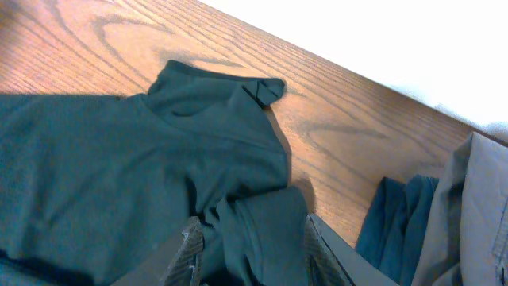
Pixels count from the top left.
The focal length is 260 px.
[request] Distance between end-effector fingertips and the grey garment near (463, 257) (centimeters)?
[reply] 18.9 centimeters
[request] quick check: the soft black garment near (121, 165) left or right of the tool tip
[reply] Left
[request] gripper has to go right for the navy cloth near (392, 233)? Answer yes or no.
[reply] Yes
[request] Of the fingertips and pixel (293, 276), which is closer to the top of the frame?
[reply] The fingertips
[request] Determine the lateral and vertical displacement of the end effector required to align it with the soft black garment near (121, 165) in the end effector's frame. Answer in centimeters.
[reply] Left 15.1 centimeters; down 7.6 centimeters
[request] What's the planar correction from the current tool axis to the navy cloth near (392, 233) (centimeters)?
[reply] Right 13.5 centimeters; down 11.2 centimeters
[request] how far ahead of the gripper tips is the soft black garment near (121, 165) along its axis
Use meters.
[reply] 0.183 meters
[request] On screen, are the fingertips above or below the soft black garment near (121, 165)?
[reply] Below
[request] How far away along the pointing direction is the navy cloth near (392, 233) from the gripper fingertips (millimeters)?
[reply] 116 millimeters
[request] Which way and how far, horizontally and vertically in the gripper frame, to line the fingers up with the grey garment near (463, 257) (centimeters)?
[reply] Right 15.6 centimeters; down 8.5 centimeters
